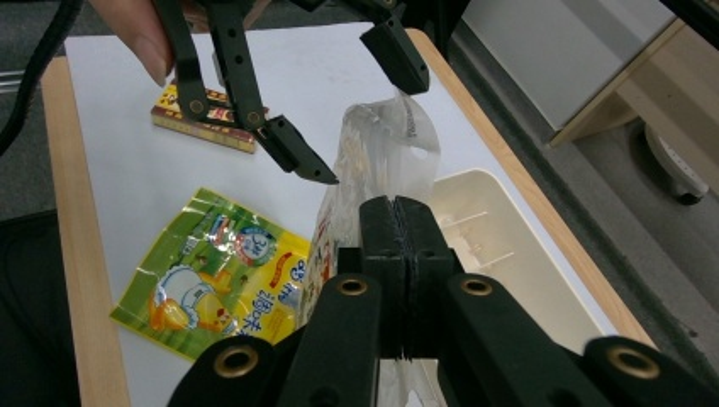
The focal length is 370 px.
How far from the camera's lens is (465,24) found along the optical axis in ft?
5.546

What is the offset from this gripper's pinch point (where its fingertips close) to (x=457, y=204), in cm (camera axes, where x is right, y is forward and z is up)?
(10.7, 31.6, 0.8)

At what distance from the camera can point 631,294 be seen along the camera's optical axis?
1242 millimetres

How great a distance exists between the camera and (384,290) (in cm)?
8.0

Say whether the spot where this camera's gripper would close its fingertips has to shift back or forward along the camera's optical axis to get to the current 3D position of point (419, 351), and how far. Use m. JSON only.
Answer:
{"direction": "back", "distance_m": 0.031}

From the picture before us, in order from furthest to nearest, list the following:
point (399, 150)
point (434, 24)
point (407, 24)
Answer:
point (407, 24) → point (434, 24) → point (399, 150)

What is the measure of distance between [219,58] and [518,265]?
34.7 cm

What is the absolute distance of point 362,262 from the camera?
0.266ft

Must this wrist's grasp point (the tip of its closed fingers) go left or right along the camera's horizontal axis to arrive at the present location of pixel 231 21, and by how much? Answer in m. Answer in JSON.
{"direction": "left", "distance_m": 0.061}

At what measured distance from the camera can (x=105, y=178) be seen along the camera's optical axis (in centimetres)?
38.2

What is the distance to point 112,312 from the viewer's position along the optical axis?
311 mm

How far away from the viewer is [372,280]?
0.240 feet

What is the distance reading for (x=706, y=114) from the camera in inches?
42.32

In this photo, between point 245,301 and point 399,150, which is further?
point 245,301

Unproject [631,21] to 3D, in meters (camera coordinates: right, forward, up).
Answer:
(0.865, 1.152, 0.579)

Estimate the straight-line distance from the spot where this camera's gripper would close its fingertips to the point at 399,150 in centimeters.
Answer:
2.8

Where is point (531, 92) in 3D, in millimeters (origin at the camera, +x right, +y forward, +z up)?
(721, 1516, 465)

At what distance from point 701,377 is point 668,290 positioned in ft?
0.898

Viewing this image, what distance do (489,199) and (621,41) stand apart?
1194 millimetres

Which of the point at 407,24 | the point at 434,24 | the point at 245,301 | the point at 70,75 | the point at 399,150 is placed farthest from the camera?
the point at 407,24

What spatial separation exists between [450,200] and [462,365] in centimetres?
36.8

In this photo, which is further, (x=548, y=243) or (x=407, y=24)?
(x=407, y=24)

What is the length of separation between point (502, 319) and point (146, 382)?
1.115 feet

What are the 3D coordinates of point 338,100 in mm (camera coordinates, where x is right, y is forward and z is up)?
(-27, 521, 147)

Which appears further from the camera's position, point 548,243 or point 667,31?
point 667,31

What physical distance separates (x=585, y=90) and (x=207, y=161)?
4.621 feet

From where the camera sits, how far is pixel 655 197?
1511 millimetres
